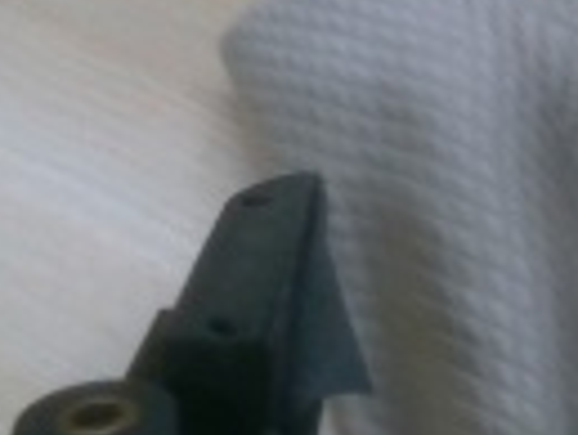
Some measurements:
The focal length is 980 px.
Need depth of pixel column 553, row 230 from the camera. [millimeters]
roughly 107 mm
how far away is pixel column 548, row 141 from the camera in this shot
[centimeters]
roughly 11.5 cm
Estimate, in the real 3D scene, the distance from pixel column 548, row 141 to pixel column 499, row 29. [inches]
roughly 0.7 in
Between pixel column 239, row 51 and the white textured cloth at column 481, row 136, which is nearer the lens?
the white textured cloth at column 481, row 136
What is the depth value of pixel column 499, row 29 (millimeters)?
roughly 122 mm
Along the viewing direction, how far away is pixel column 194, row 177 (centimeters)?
roughly 14.3 cm
